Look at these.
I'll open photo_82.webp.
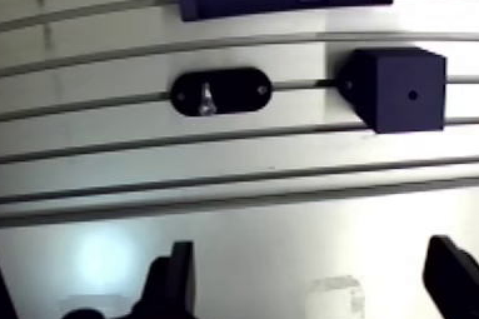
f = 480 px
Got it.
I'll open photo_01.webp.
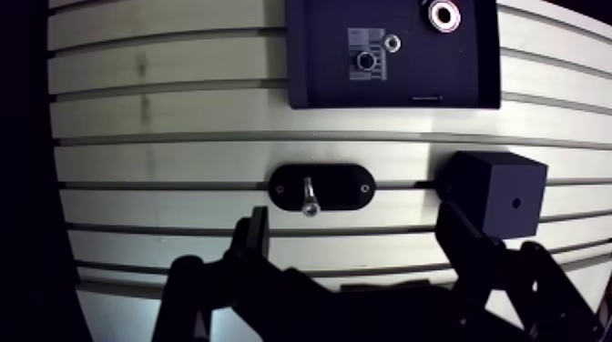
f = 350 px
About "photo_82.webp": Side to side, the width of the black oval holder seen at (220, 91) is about 5 centimetres.
